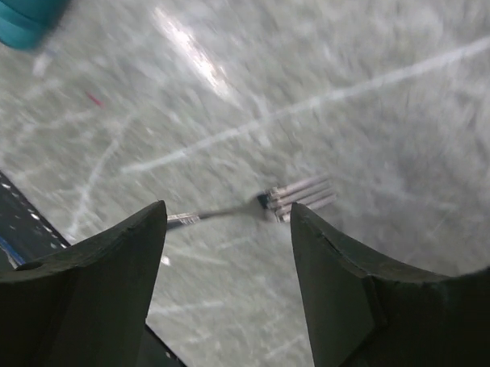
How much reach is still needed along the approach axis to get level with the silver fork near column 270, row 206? 4.0 centimeters
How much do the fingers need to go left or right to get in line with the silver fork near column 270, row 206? Right by 2.7 centimeters
